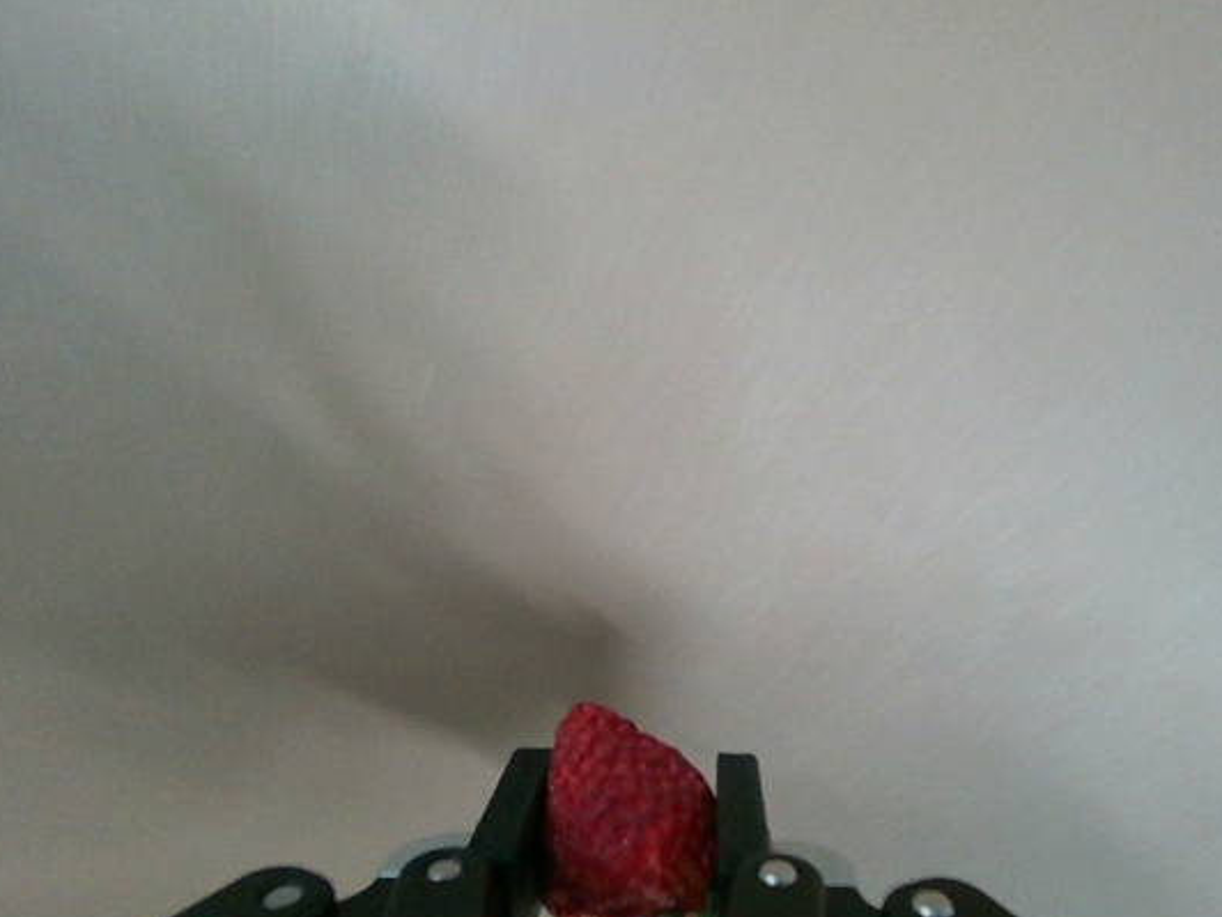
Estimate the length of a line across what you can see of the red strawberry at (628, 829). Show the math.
True size ≈ 2.8 cm
Endpoints: (545, 829), (724, 829)
Size in the image = 724 - 545 = 179 px
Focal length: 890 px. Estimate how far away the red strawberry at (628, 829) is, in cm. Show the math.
Depth = focal length · true size / size in the image = 890 · 2.8 / 179 = 13.9 cm
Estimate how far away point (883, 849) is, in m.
0.198
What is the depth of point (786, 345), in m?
0.174
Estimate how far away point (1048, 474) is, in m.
0.185
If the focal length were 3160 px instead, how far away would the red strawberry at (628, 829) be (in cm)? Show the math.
Depth = focal length · true size / size in the image = 3160 · 2.8 / 179 = 49.4 cm
